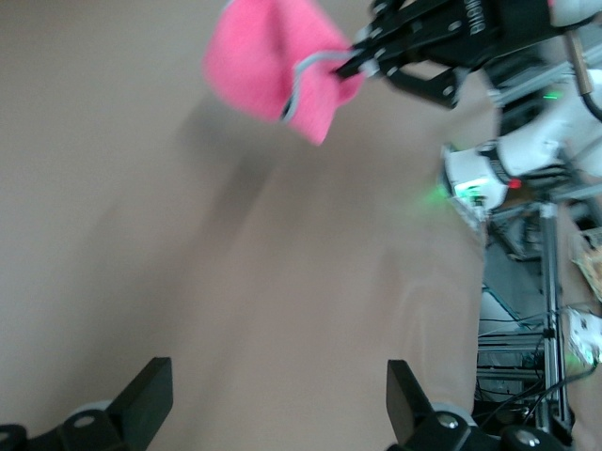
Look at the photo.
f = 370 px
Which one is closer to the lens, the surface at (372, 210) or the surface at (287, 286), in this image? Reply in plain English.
Comparing the surface at (372, 210) and the surface at (287, 286), the smaller distance from the camera belongs to the surface at (287, 286).

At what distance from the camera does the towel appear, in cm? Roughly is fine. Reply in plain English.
The depth of the towel is 37 cm.

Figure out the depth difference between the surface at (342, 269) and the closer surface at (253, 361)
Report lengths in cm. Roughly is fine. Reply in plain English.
The range offset of the surface at (342, 269) beyond the surface at (253, 361) is 16 cm.

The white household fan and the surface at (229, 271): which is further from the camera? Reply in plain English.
I can't see the white household fan here.

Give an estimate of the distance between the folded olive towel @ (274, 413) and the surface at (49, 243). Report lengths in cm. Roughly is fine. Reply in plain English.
This photo doesn't show any folded olive towel.

